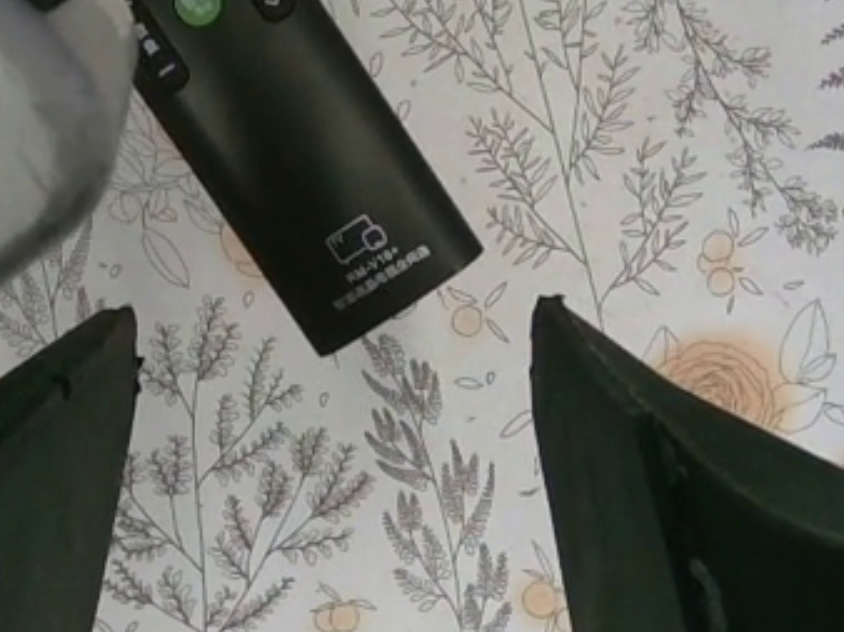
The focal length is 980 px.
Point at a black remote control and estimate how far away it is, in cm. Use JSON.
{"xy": [273, 108], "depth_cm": 19.0}
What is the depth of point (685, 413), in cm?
10.1
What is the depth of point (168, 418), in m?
0.29
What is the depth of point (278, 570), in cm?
29.8
